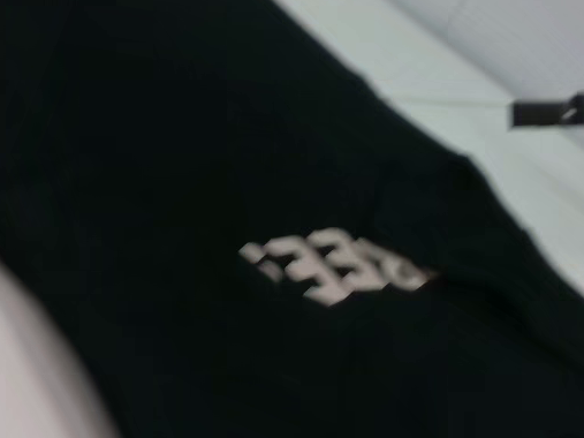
sensor-to-dark cloth at 162,163 distance: 43.8 cm
sensor-to-spot at 248,235 distance: 42.0 cm
sensor-to-spot at 188,40 distance: 61.5 cm
